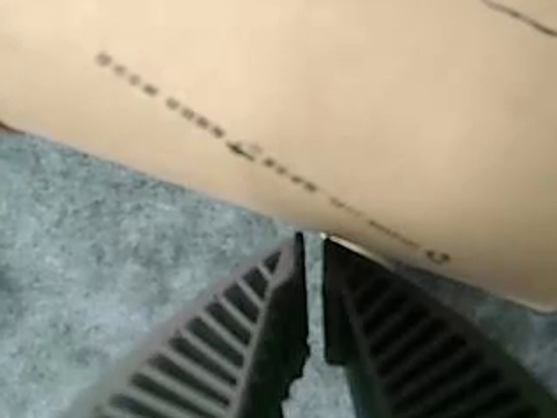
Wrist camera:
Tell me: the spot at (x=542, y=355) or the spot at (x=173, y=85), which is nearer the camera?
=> Between the spot at (x=173, y=85) and the spot at (x=542, y=355), the nearer to the camera turns out to be the spot at (x=173, y=85).
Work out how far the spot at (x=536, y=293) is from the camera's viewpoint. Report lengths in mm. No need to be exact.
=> The estimated depth of the spot at (x=536, y=293) from the camera is 108 millimetres.
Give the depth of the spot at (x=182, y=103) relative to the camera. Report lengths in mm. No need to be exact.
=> Looking through the camera, the spot at (x=182, y=103) is about 97 millimetres away.
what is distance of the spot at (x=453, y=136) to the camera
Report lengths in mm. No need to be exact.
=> The spot at (x=453, y=136) sits 94 millimetres from the camera.
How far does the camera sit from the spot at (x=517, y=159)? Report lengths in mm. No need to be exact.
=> In this image, the depth of the spot at (x=517, y=159) is roughly 94 millimetres.
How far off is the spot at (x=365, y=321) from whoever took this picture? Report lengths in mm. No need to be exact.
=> From where the picture was taken, the spot at (x=365, y=321) is about 110 millimetres away.
